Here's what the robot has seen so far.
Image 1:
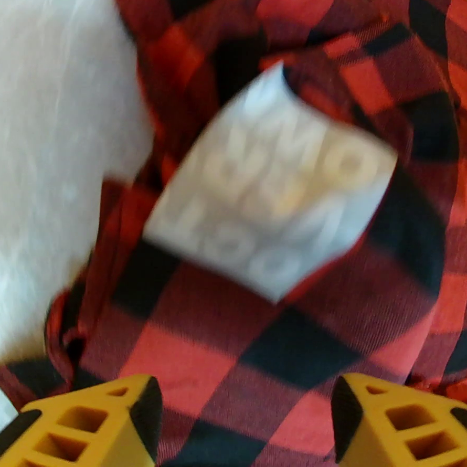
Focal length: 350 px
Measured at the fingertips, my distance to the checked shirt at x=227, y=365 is 0.03 m.
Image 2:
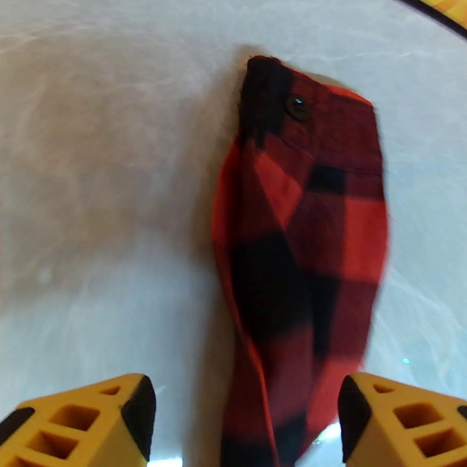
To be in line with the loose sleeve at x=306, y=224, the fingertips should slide 0.04 m right.
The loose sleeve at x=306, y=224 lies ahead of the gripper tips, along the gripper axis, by 0.06 m.
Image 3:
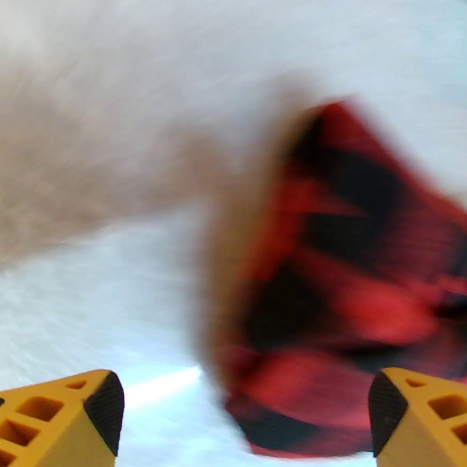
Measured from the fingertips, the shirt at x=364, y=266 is 0.08 m away.
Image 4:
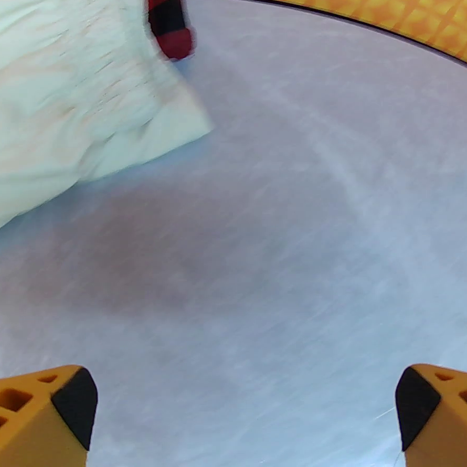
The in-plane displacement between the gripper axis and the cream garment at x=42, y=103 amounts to 0.13 m left and 0.05 m up.
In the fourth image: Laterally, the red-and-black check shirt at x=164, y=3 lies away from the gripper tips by 0.05 m left.
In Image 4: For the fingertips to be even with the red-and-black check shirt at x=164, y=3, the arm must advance 0.30 m.
